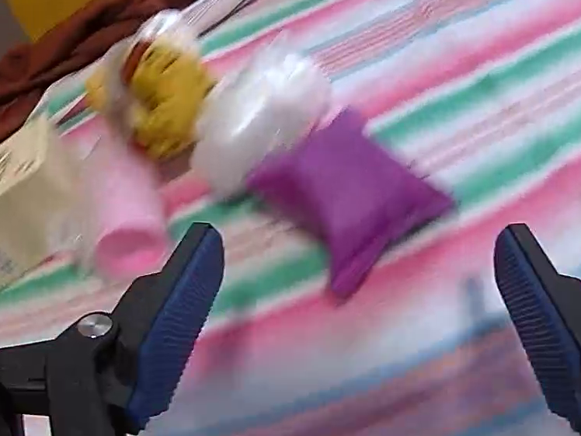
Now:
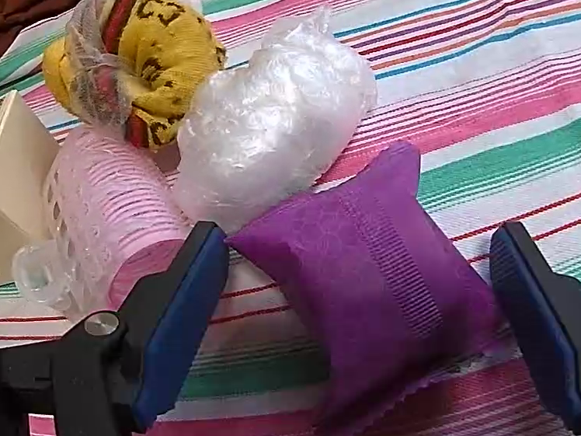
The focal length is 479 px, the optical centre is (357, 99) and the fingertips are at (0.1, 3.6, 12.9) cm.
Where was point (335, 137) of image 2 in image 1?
[302, 121]
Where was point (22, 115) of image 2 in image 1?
[59, 140]
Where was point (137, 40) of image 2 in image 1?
[143, 83]
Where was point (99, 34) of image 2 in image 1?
[118, 77]
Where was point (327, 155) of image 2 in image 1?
[301, 130]
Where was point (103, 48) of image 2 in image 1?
[121, 88]
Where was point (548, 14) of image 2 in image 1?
[464, 9]
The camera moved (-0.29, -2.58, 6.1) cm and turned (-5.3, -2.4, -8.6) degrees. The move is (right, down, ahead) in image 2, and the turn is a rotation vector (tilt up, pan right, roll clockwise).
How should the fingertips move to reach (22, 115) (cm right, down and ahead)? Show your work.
Match in image 1: (59, 140)
Lens distortion: too large to triangulate
Depth ~ 15.1 cm
Right of the camera ~ -12.8 cm
Down from the camera ~ 0.6 cm
Offset = (right, down, depth) - fingertips = (-12.8, 0.6, 15.1) - (0.1, 3.6, 12.9) = (-12.9, -3.0, 2.2) cm
Would the fingertips close on that exact spot? no
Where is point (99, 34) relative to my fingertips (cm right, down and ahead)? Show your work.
Match in image 1: (118, 77)
Lens distortion: too large to triangulate
Depth ~ 14.8 cm
Right of the camera ~ -9.0 cm
Down from the camera ~ -2.3 cm
Offset = (right, down, depth) - fingertips = (-9.0, -2.3, 14.8) - (0.1, 3.6, 12.9) = (-9.1, -5.9, 1.9) cm
Would the fingertips close on that exact spot? no
